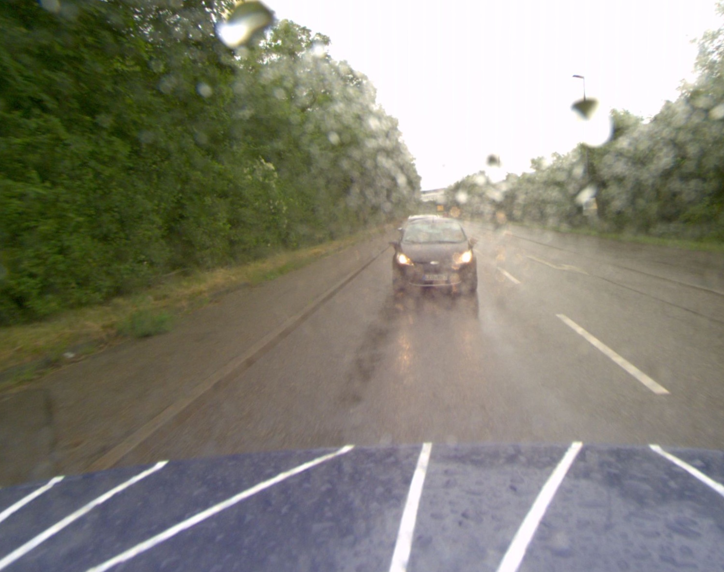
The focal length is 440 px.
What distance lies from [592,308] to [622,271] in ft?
15.1

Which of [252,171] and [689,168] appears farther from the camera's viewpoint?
[689,168]

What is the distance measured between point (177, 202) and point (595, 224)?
2671cm

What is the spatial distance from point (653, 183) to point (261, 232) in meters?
19.7

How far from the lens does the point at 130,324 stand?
7.01 m

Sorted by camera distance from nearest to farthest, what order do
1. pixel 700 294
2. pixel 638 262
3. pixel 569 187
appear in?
pixel 700 294, pixel 638 262, pixel 569 187

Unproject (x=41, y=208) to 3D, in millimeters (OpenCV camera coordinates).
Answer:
(-3915, -1010, 6121)

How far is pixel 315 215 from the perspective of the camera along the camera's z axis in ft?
68.3

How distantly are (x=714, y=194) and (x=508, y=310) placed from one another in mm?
14103

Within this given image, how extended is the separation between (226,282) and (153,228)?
2.37 metres

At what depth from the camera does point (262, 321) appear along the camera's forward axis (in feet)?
24.6

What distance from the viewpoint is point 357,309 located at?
8.38 meters

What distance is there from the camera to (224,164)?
1249 cm

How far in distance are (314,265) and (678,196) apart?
53.4 ft

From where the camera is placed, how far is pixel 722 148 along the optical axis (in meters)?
14.0

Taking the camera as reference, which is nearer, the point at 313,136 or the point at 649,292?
the point at 649,292

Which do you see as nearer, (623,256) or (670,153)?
(623,256)

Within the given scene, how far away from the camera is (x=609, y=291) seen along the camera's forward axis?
27.5 ft

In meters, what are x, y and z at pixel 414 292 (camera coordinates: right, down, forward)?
(1.03, 0.10, 8.20)

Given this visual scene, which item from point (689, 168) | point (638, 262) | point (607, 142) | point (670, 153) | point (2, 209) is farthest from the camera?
point (607, 142)

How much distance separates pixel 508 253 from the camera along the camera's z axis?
16.3 meters

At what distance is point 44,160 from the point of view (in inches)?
264

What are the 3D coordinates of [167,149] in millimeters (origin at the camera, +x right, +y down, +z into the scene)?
(-3689, -2683, 8967)
